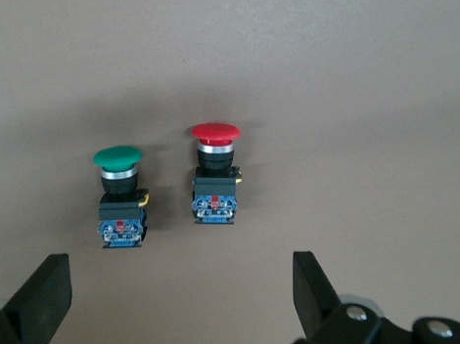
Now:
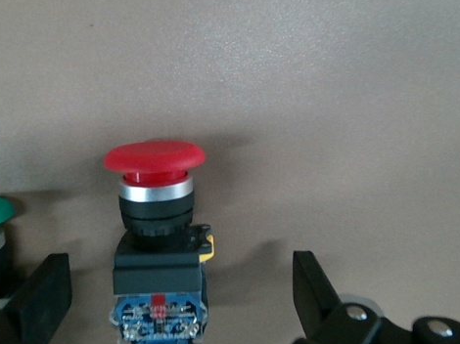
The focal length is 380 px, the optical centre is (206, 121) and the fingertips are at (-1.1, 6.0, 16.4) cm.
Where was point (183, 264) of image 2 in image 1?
[227, 183]
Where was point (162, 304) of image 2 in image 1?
[217, 200]
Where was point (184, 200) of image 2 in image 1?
[229, 154]
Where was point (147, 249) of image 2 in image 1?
[210, 175]
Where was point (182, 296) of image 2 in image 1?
[226, 198]
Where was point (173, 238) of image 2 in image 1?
[223, 171]
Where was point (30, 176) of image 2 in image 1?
[147, 137]
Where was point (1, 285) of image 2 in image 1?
[134, 191]
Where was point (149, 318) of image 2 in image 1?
[210, 207]
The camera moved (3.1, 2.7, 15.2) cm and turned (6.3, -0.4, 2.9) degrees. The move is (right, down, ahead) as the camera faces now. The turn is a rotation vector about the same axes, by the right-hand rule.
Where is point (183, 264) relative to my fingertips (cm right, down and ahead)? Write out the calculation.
Same point in image 1: (227, 183)
Lens distortion: small
Corrected for the turn = (227, 183) rotated by (-6.3, 0.4, -2.9) degrees = (234, 226)
Parallax in x = 234 - 183 = 51 px
Pixels from centre = 234 - 206 = 28 px
Depth = (focal length × move right - pixels from centre × move ahead) / parallax = (380 × 3.1 - 28 × 15.2) / 51 = (1178 - 425.6) / 51 = 752.4 / 51 = 14.8 cm
Right of the camera = (x - centre x) × depth / focal length = (183 - 206) × 14.8 / 380 = -0.9 cm
Down from the camera = (y - centre y) × depth / focal length = (264 - 121) × 14.8 / 380 = 5.6 cm
Offset = (right, down, depth) - fingertips = (-0.9, 5.6, 14.8) - (-1.1, 6.0, 16.4) = (0.2, -0.4, -1.6) cm
Between the fingers? yes
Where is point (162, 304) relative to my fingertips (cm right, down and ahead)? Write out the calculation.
Same point in image 1: (217, 200)
Lens distortion: small
Corrected for the turn = (217, 200) rotated by (-6.3, 0.4, -2.9) degrees = (225, 244)
Parallax in x = 225 - 162 = 63 px
Pixels from centre = 225 - 206 = 19 px
Depth = (focal length × move right - pixels from centre × move ahead) / parallax = (380 × 3.1 - 19 × 15.2) / 63 = (1178 - 288.8) / 63 = 889.2 / 63 = 14.1 cm
Right of the camera = (x - centre x) × depth / focal length = (162 - 206) × 14.1 / 380 = -1.6 cm
Down from the camera = (y - centre y) × depth / focal length = (304 - 121) × 14.1 / 380 = 6.8 cm
Offset = (right, down, depth) - fingertips = (-1.6, 6.8, 14.1) - (-1.1, 6.0, 16.4) = (-0.5, 0.8, -2.3) cm
Between the fingers? yes
